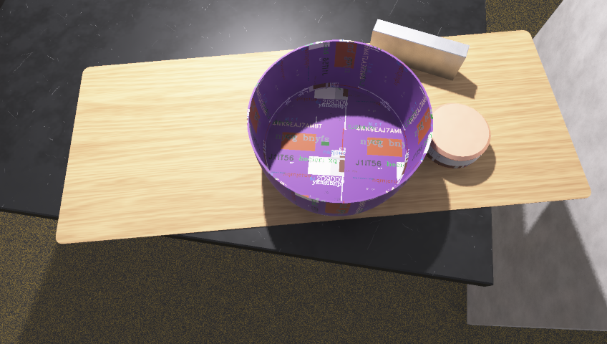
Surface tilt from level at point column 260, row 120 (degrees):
84
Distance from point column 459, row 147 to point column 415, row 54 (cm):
15.4
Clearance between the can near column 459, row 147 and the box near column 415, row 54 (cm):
5.8
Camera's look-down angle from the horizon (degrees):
68
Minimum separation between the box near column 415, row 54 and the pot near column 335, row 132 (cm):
6.0
